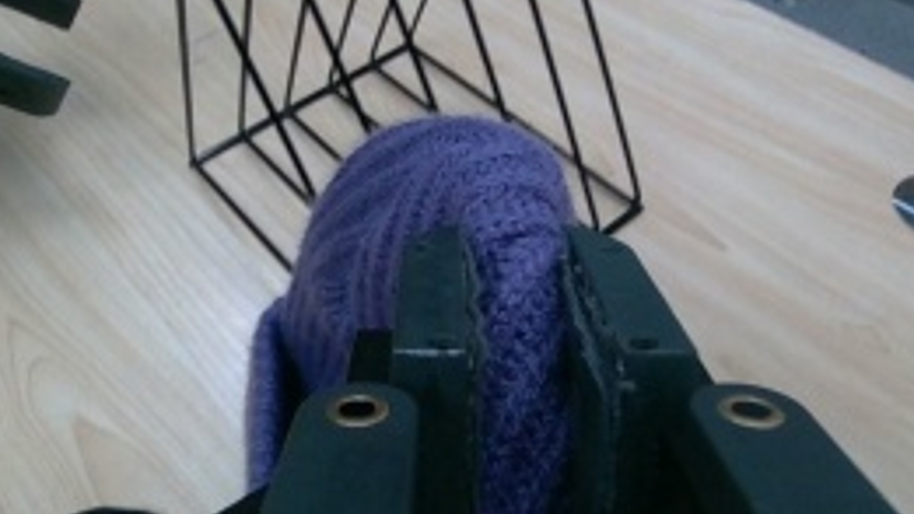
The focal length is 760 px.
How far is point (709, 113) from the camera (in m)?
0.44
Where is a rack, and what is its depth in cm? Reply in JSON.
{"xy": [369, 36], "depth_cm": 49.6}
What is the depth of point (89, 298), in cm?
37.3
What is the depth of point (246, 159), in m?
0.43
